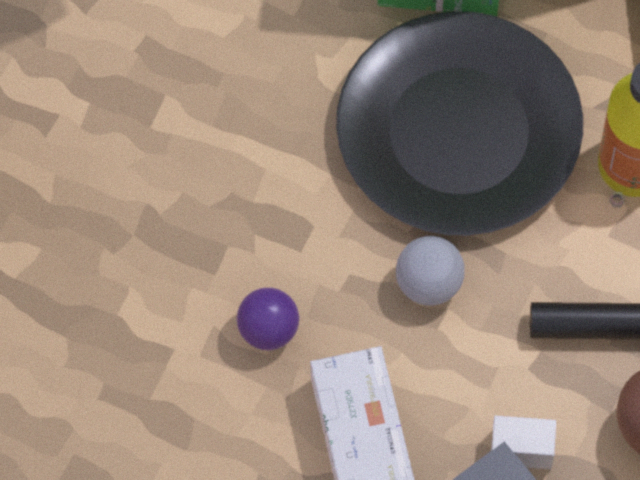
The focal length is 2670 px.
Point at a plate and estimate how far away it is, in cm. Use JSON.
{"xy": [459, 123], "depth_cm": 188.7}
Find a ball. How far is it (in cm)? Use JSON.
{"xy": [430, 270], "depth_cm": 179.9}
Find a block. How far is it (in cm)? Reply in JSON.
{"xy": [527, 439], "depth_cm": 176.7}
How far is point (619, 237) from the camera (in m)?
1.856
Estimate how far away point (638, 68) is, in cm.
175.6
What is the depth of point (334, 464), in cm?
175.7
